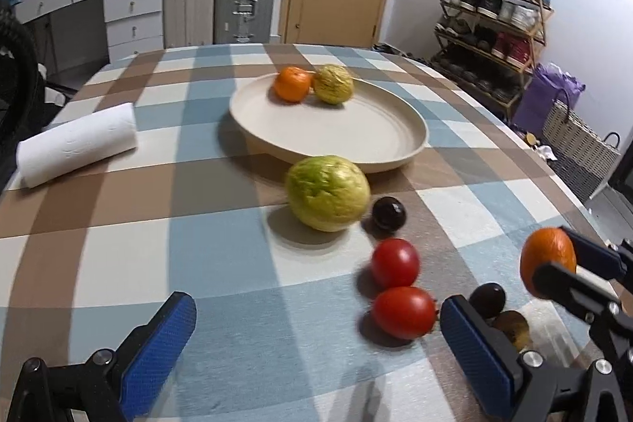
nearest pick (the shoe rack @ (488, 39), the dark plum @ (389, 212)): dark plum
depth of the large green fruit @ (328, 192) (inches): 8
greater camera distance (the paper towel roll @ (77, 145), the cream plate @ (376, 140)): cream plate
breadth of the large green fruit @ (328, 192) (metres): 0.06
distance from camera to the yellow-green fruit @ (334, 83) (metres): 0.35
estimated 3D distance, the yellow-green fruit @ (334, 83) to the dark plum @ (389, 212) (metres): 0.21
